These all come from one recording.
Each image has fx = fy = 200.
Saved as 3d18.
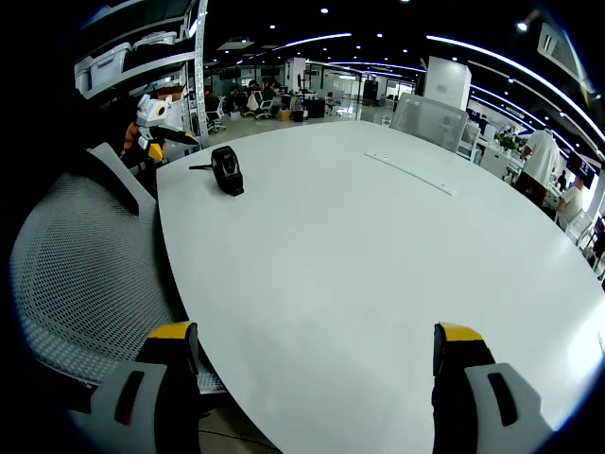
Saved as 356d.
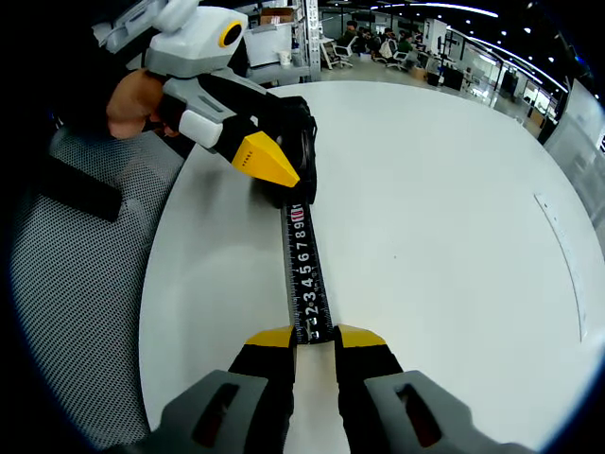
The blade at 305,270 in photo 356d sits 13.6 cm from the camera.
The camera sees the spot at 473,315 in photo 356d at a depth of 11.5 cm.
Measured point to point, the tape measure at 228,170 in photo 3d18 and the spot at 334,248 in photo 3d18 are 25.3 cm apart.
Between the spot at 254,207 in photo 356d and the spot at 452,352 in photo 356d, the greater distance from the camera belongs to the spot at 254,207 in photo 356d.
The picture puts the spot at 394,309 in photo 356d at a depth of 12.8 cm.
